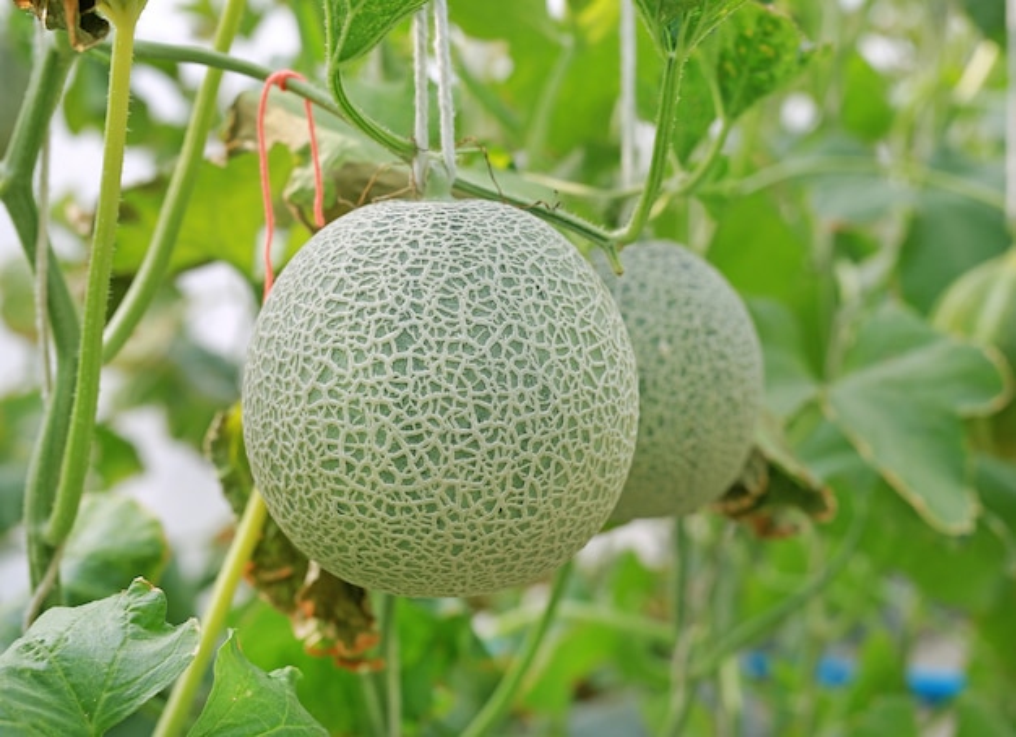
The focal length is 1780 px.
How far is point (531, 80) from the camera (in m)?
1.126
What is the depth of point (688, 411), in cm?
72.8
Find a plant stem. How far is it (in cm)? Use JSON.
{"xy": [398, 148], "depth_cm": 65.4}
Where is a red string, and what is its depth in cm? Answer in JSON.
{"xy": [263, 169], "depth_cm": 70.4}
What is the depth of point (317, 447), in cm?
60.8
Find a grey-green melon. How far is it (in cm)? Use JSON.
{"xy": [440, 400], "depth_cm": 60.1}
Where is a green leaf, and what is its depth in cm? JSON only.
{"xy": [916, 411], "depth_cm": 104.9}
